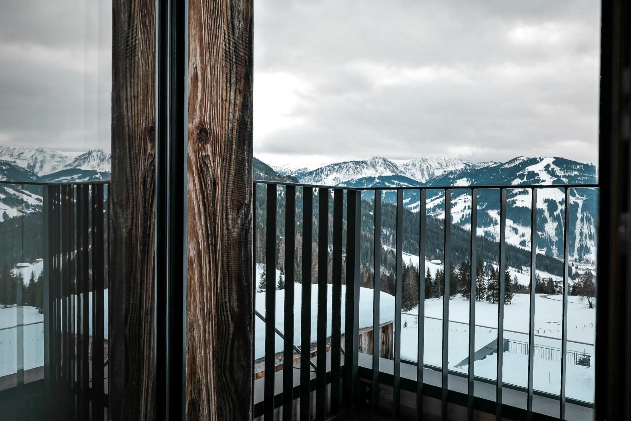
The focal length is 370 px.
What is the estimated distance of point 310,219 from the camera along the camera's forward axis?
178cm

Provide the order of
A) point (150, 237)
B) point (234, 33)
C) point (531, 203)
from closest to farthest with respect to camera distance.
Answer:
point (150, 237) → point (234, 33) → point (531, 203)

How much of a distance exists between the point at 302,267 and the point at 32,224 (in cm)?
136

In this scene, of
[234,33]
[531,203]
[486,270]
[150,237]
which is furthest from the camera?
[486,270]

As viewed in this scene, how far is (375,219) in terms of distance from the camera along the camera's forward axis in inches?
81.6

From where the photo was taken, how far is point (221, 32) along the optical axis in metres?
0.98

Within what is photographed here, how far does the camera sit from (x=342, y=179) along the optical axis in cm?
359

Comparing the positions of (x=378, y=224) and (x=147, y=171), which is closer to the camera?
(x=147, y=171)

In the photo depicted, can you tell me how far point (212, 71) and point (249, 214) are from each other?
1.29 ft

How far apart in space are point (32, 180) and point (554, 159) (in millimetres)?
3085

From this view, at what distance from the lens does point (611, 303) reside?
3.73ft

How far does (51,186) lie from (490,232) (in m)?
2.11

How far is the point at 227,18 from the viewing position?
3.25ft

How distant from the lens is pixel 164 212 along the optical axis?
89 cm

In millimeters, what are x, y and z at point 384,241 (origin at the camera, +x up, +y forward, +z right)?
(-212, 2576, 479)

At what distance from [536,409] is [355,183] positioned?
231cm

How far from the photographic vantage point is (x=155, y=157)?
0.86m

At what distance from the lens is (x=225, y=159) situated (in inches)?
39.4

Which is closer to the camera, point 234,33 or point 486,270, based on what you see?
point 234,33

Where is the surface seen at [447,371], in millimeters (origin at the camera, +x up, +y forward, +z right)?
(-789, 1829, 647)

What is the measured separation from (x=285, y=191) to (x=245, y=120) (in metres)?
0.66

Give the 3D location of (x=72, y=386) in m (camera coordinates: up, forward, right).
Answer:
(-0.29, 0.61, -0.40)

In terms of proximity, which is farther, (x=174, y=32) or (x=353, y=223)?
(x=353, y=223)
